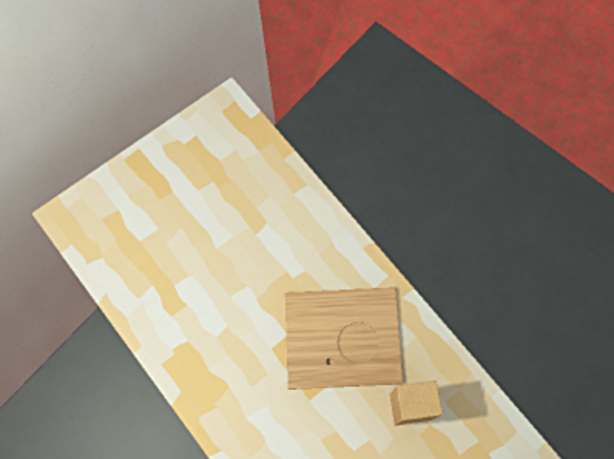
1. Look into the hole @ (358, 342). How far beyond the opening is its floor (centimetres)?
~0.4 cm.
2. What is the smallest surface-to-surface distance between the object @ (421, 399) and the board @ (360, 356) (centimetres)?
~1.0 cm.
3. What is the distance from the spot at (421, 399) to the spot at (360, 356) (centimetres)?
~12.0 cm.
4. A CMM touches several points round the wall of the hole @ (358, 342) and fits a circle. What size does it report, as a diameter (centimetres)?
~5.0 cm.
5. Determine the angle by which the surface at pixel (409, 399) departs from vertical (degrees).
~90°.
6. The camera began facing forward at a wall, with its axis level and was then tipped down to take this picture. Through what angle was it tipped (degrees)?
~71°.
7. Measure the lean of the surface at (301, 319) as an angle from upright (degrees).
~90°.
